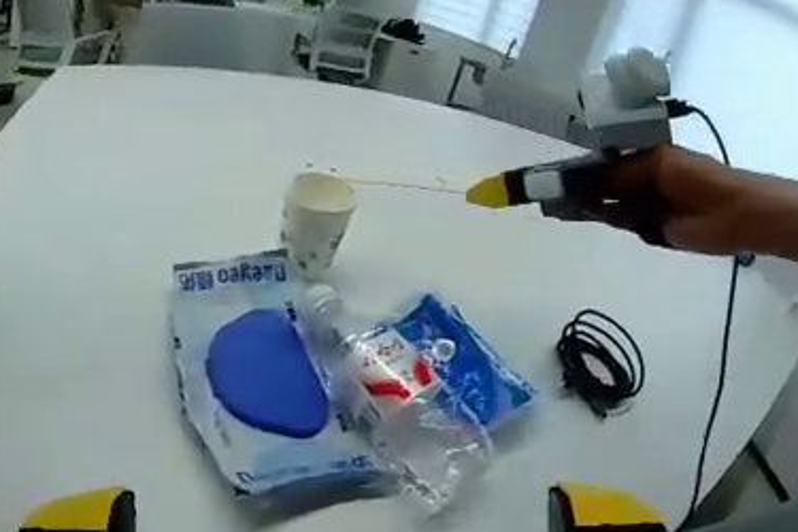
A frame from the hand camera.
> Would the white paper cup located at (318, 205) have to move rightward in the image to sit directly above or below the blue packet located at (479, 377)?
yes
> If the photo is cropped starting at the upper edge, would the blue packet located at (479, 377) be removed before the white paper cup located at (318, 205)?
no
> Were the white paper cup located at (318, 205) and the blue packet located at (479, 377) swapped, would the camera then see the white paper cup located at (318, 205) to the left or right of the blue packet located at (479, 377)?
right
